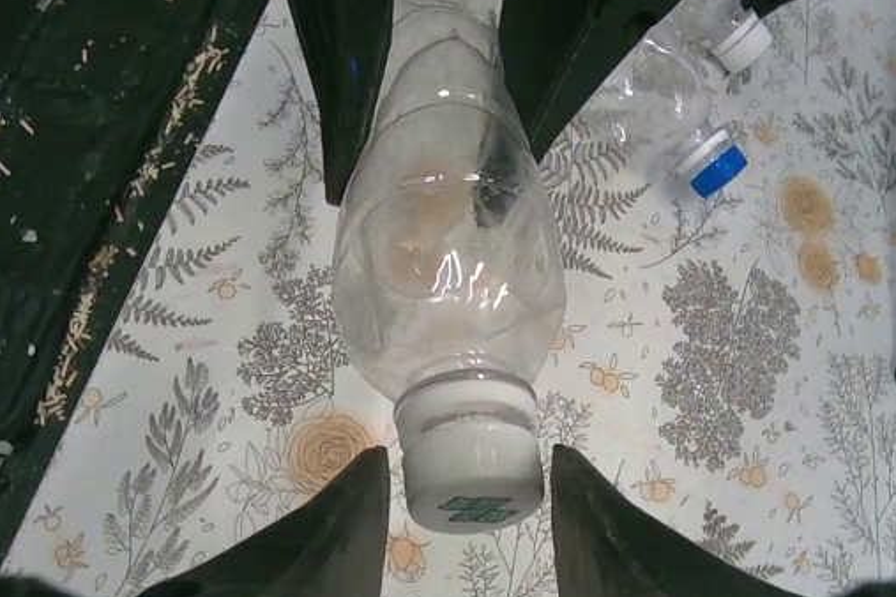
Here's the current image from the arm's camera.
After a 7 inches push forward along its pointing axis, is the end effector still shy of the white cap seen at column 750, row 39? True or false?
True.

How far must the arm move sideways so the gripper is aligned with the blue cap seen at column 730, row 163? No need to be exact.
From here, 5 inches to the right.

How far ahead of the fingertips is the blue cap seen at column 730, row 163, measured along the gripper's pointing direction? No need to be exact.
Close to 9 inches.

Would the gripper still be short of the bottle seen at column 448, row 271 after advancing 2 inches in the direction it points? True or false?
False.

Find the left/right offset of the white cap seen at column 750, row 39 relative to the tips of the gripper. No need to be exact.
For the white cap seen at column 750, row 39: 6 inches to the right.

